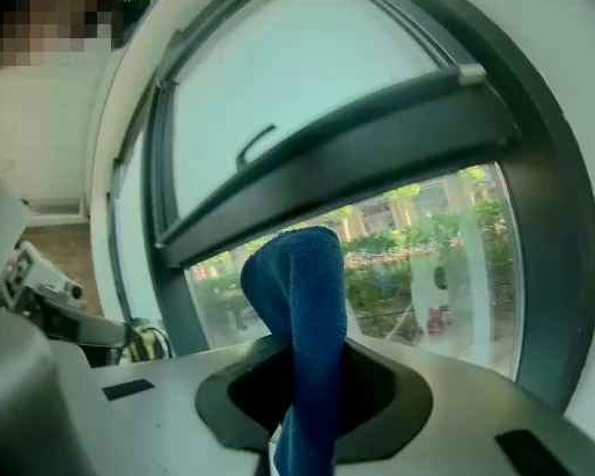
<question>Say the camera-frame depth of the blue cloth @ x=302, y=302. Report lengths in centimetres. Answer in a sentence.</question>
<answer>By my estimate, the blue cloth @ x=302, y=302 is 8.2cm from the camera.</answer>
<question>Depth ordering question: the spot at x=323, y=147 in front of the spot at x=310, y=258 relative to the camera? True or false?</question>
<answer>false</answer>
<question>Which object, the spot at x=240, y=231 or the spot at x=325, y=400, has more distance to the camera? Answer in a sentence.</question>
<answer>Given the spot at x=240, y=231 and the spot at x=325, y=400, the farther one from the lens is the spot at x=240, y=231.</answer>
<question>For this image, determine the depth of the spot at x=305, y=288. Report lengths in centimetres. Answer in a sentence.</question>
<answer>Along the camera's viewing axis, the spot at x=305, y=288 is 8.3cm out.</answer>
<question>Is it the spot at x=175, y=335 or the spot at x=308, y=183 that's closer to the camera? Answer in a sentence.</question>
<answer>Between the spot at x=175, y=335 and the spot at x=308, y=183, the one closer to the camera is the spot at x=308, y=183.</answer>
